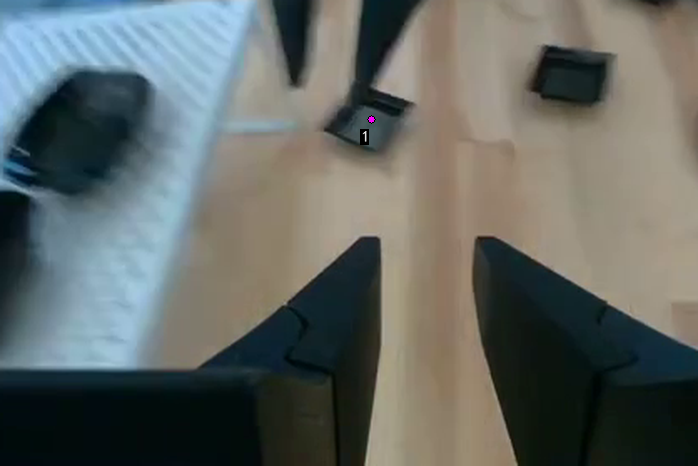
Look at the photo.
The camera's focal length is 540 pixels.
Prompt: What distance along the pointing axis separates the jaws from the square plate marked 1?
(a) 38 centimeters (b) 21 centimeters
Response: a

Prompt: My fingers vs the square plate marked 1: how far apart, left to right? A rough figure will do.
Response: left 2 centimeters

